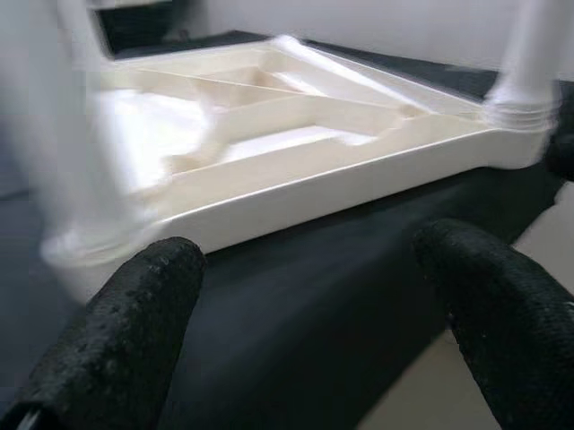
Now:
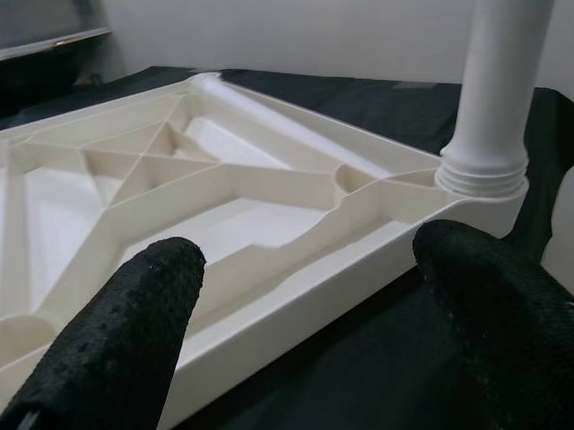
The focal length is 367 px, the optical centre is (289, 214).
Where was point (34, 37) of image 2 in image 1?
out of view
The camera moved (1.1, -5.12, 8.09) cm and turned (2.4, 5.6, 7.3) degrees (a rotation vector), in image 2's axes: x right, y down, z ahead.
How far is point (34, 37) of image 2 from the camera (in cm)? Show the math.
Match in image 1: out of view, so can't triangulate
Depth ≈ 87.4 cm
